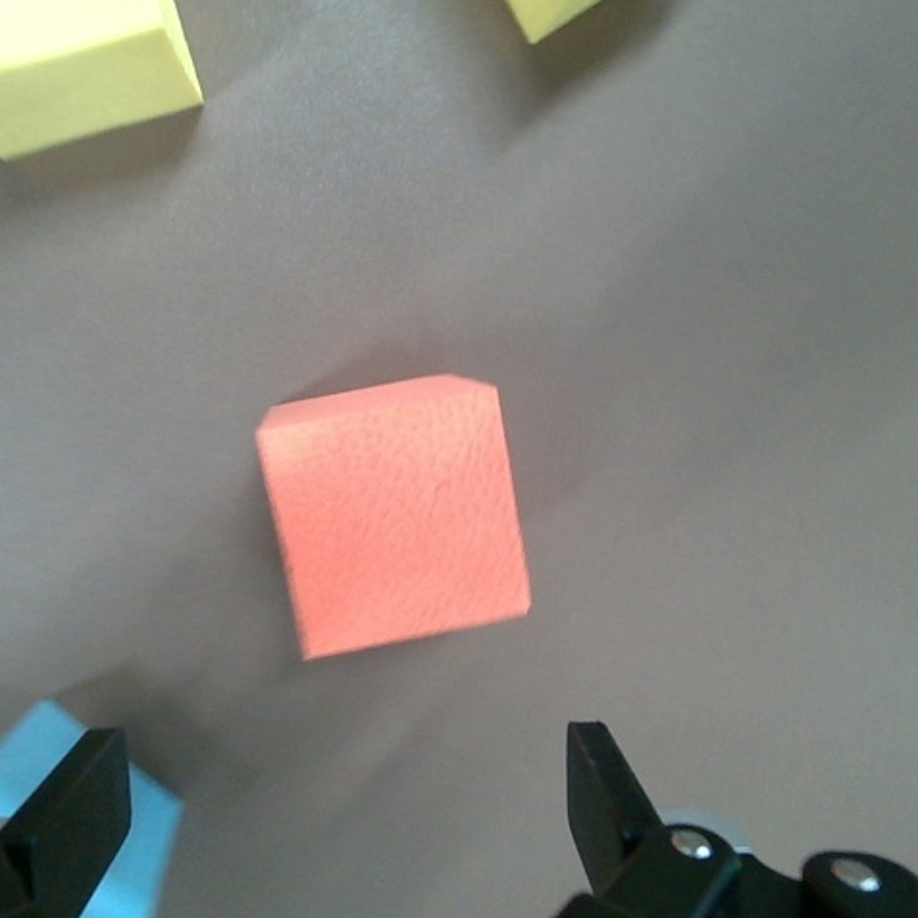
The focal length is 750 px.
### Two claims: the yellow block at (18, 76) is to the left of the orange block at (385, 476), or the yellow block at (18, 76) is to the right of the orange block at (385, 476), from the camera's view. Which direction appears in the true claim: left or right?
Left.

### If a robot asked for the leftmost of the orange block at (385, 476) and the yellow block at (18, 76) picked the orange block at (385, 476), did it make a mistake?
Yes.

